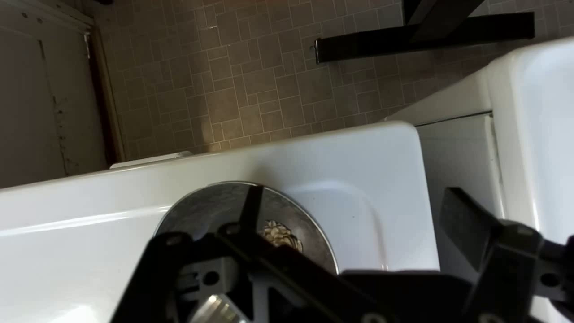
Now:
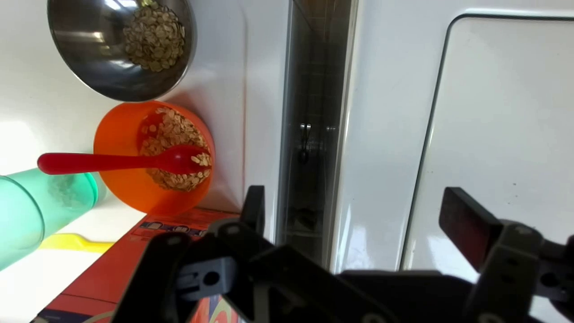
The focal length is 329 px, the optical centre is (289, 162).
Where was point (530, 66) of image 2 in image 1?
out of view
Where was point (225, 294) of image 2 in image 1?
on the gripper
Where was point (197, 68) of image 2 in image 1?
hidden
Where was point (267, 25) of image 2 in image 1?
[405, 212]
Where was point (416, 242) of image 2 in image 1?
out of view
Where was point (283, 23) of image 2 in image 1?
[425, 205]
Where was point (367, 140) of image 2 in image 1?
out of view
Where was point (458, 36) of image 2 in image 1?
out of view
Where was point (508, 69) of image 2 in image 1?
out of view
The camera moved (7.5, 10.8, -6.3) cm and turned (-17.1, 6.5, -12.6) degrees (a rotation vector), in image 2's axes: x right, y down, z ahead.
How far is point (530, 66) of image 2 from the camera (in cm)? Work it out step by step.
Match in image 1: out of view, so can't triangulate
Estimated depth ≈ 30.5 cm
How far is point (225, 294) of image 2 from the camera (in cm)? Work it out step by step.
Match in image 1: it moves with the camera, so can't triangulate
Estimated depth ≈ 11.6 cm
